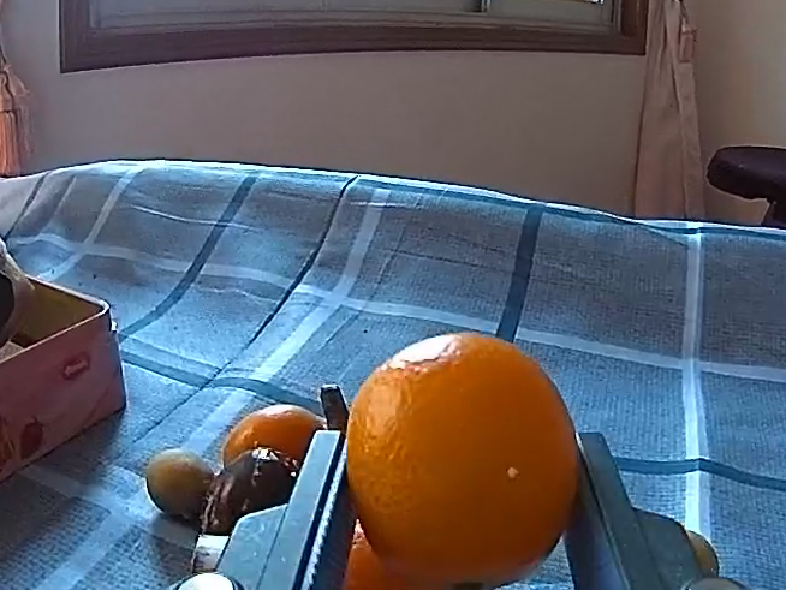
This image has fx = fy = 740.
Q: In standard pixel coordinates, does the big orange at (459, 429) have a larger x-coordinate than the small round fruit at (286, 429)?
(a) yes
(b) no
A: a
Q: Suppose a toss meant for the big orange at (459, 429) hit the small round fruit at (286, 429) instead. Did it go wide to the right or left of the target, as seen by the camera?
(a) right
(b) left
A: b
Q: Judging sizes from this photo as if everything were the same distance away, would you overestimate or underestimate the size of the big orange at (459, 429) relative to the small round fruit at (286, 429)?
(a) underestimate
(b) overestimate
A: b
